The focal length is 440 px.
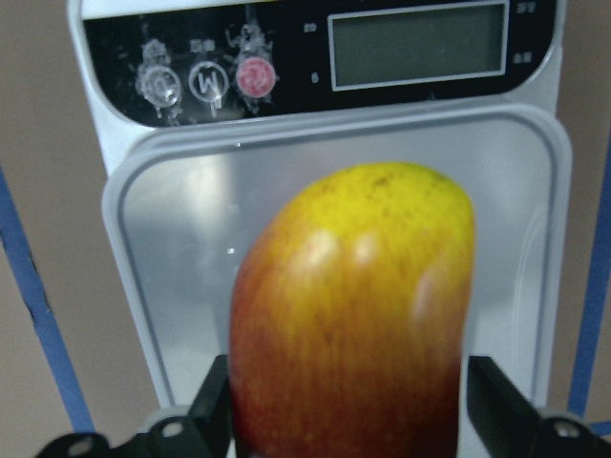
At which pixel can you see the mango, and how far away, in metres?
(353,306), 0.120 metres

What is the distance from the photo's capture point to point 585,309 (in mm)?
216

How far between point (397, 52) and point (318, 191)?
0.058 meters

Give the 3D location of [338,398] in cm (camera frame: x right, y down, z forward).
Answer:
(0.8, 4.7, 12.3)

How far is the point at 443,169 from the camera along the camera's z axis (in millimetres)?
168

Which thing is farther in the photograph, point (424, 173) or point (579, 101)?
point (579, 101)

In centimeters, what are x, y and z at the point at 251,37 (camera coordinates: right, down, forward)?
(-1.9, -6.2, 14.4)

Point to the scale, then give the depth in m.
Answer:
[171, 239], 0.171 m

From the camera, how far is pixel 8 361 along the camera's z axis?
207mm

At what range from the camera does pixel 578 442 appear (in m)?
0.099

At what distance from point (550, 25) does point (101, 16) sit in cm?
14.8

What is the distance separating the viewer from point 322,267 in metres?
0.120

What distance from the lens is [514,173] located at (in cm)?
17.0

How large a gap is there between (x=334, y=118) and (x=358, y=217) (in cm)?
4.9

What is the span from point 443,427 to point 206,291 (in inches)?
3.98

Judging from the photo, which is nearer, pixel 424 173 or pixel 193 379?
pixel 424 173

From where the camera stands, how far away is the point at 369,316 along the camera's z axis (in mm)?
121

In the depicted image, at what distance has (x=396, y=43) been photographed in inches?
5.83

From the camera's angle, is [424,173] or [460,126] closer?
[424,173]
